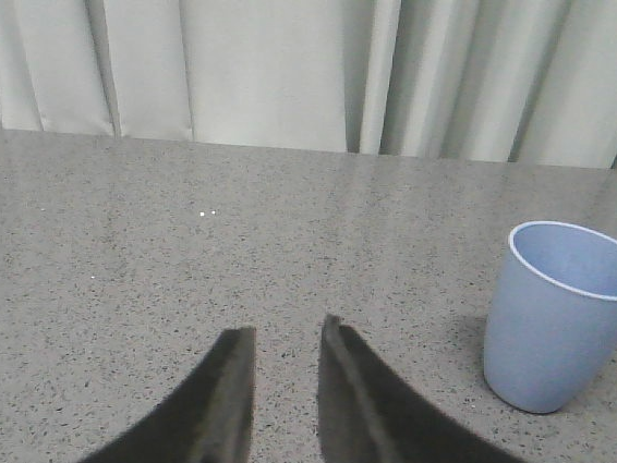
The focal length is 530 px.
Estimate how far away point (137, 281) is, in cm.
42.6
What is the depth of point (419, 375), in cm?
36.4
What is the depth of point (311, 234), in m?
0.507
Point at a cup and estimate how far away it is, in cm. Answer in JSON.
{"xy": [560, 315], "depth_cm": 28.9}
